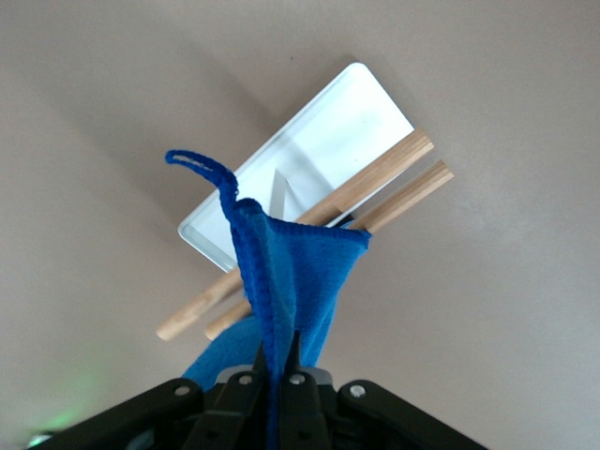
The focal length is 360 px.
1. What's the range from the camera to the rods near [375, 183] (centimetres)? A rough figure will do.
21
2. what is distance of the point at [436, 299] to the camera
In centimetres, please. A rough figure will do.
43
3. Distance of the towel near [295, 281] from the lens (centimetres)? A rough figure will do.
17
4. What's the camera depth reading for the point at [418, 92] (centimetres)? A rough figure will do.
32
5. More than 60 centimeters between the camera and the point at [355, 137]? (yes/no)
No.
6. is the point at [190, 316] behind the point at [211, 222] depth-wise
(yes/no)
No.
